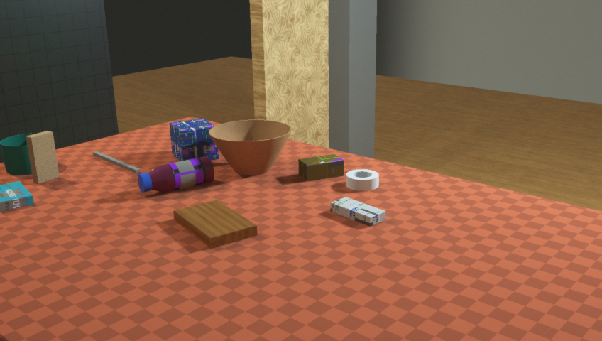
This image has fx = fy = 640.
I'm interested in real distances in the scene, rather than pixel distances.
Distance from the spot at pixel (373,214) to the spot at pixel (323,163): 20.6 cm
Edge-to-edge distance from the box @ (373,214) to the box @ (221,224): 13.2 cm
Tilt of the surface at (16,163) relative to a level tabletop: 88°
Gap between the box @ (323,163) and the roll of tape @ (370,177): 2.9 cm
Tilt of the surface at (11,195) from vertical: 89°
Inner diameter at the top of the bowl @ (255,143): 14.2 cm
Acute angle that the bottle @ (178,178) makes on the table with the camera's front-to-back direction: 57°
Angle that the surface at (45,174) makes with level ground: 90°
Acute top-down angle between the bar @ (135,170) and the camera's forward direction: 44°
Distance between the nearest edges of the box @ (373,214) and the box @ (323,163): 12.5 cm
